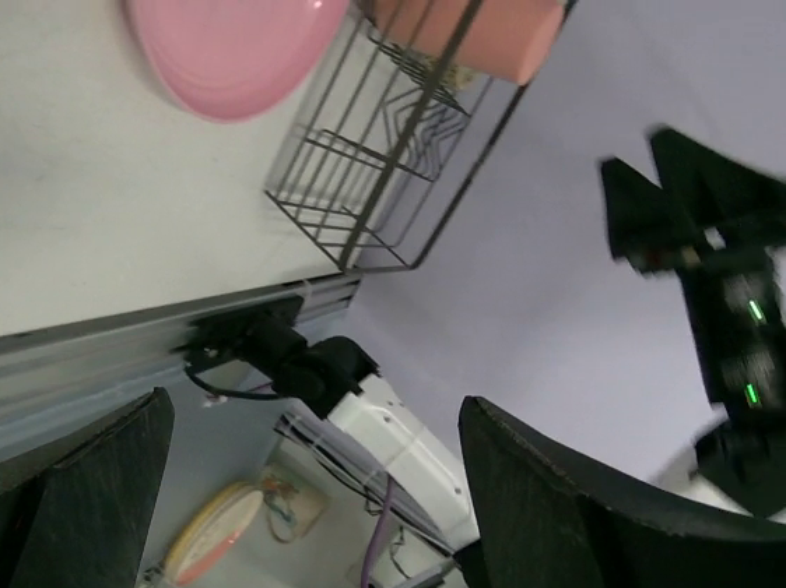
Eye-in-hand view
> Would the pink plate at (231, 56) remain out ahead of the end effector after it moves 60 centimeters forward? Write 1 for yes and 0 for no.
0
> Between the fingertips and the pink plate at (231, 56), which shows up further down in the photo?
The fingertips are further down in the photo.
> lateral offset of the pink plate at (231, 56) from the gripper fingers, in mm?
Estimate: 71 millimeters left.
